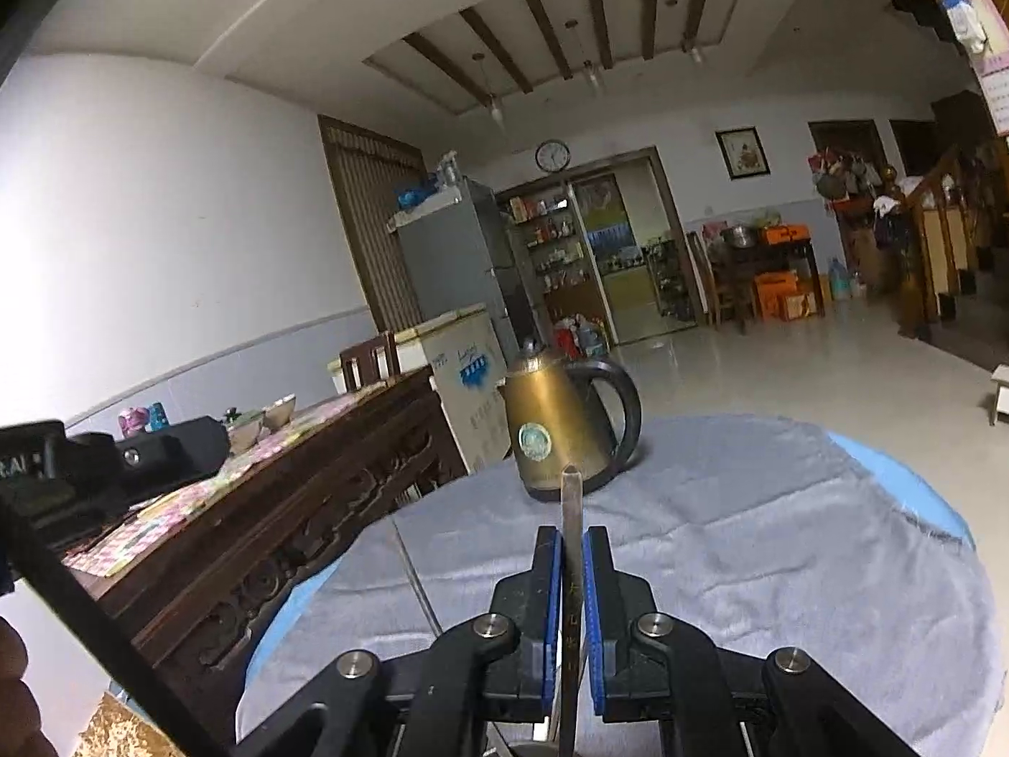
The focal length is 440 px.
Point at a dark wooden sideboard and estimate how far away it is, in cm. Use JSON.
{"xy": [209, 602], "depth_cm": 40.2}
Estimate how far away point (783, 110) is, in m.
3.468
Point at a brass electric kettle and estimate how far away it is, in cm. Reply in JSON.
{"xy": [556, 414], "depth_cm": 60.5}
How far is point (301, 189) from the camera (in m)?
1.943
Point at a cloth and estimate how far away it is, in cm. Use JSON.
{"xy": [760, 534], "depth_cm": 42.5}
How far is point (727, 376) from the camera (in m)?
2.730
